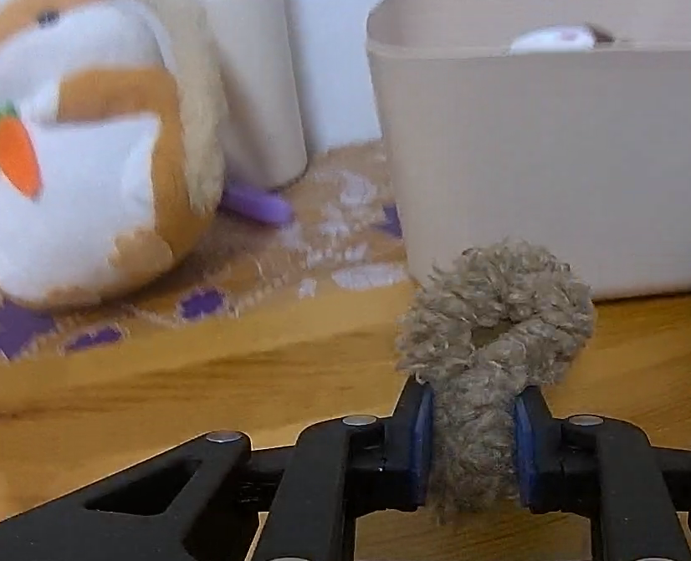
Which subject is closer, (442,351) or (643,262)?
(442,351)

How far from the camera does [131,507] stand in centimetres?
8.7

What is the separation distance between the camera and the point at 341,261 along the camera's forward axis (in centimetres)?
33.3

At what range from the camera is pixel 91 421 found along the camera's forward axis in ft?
0.848

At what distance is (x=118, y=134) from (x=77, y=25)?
6.5 centimetres

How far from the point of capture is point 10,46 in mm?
265

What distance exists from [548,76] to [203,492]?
0.565 ft

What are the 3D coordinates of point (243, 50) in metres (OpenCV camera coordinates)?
(-0.068, -0.140, 0.368)

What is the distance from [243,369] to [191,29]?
6.59 inches

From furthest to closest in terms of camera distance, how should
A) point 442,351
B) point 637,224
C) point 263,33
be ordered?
point 263,33 → point 637,224 → point 442,351

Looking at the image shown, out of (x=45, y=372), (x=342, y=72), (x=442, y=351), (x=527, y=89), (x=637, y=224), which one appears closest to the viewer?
(x=442, y=351)

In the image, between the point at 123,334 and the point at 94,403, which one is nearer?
the point at 94,403

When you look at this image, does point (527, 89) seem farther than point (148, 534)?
Yes

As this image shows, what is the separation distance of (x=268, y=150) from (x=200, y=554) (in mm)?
354

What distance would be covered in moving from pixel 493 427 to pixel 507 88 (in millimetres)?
121

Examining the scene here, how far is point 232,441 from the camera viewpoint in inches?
4.00

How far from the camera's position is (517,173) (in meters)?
0.221

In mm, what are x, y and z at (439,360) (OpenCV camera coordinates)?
(22, 19, 145)

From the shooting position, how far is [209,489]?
85 millimetres

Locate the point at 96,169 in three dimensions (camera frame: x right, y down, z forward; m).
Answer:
(-0.118, -0.049, 0.274)

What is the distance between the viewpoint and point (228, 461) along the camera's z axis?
9.4cm

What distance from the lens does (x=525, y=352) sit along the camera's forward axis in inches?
5.67

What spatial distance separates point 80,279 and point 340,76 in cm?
25.3
